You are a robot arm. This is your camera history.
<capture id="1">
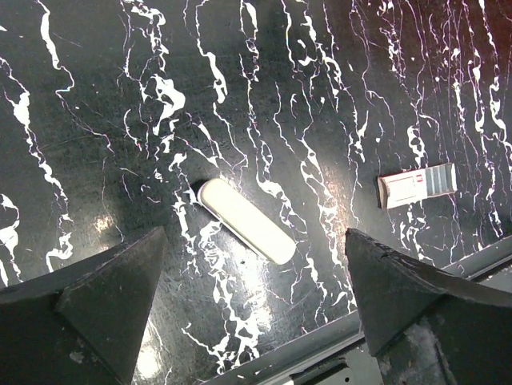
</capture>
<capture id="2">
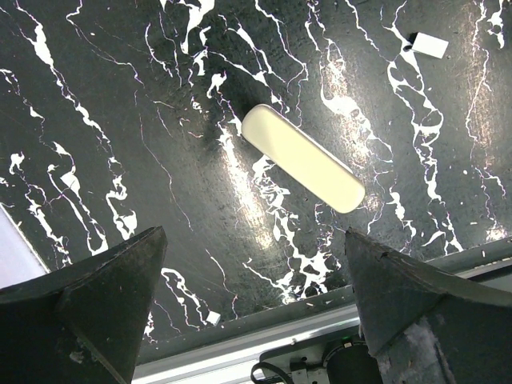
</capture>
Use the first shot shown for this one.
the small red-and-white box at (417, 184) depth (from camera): 40.2 cm.
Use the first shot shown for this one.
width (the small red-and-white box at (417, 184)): 4.1 cm.
